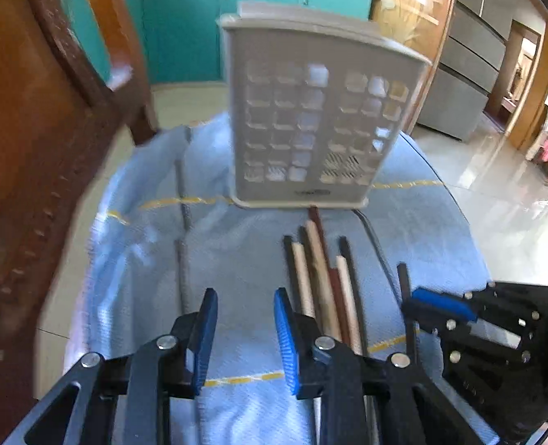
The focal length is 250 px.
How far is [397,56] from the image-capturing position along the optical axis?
0.406 ft

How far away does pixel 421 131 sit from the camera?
1.478m

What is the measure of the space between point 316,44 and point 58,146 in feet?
0.570

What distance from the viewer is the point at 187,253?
7.27 inches

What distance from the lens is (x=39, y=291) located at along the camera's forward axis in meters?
0.088

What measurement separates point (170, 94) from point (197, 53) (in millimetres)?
303

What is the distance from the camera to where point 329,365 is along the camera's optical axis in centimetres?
6.9

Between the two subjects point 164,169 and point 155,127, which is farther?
point 155,127

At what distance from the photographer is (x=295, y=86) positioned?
0.145 meters

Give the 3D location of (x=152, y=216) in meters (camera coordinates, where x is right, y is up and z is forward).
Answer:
(-0.106, 0.006, 0.203)

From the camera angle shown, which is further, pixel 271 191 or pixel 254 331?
pixel 271 191

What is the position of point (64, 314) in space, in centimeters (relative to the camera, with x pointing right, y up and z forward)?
(-60.4, -26.7, 51.1)

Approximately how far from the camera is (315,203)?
239 millimetres

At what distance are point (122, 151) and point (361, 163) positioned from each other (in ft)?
3.475

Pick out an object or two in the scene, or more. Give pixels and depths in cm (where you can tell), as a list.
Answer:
- wooden chair [1,154]
- cloth [247,256]: 19.6 cm

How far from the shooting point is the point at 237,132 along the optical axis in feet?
0.565

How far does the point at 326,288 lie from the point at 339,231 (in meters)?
0.061

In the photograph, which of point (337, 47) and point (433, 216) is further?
point (433, 216)
